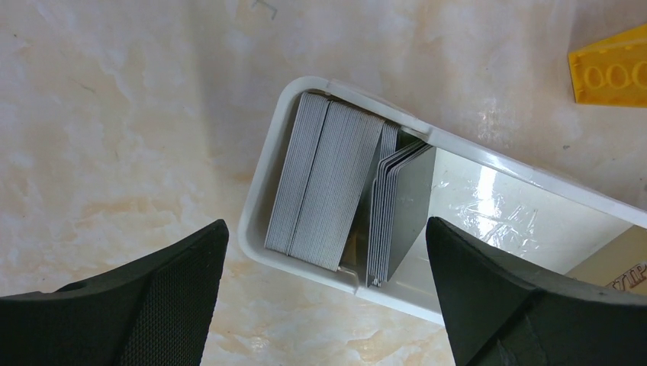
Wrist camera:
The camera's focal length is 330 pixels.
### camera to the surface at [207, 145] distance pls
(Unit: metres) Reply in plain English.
The distance between the lens and the surface at [207, 145] is 0.218 m.

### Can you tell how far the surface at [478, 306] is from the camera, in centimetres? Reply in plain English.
The surface at [478, 306] has a depth from the camera of 9.7 cm.

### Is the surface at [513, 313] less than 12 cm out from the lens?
yes

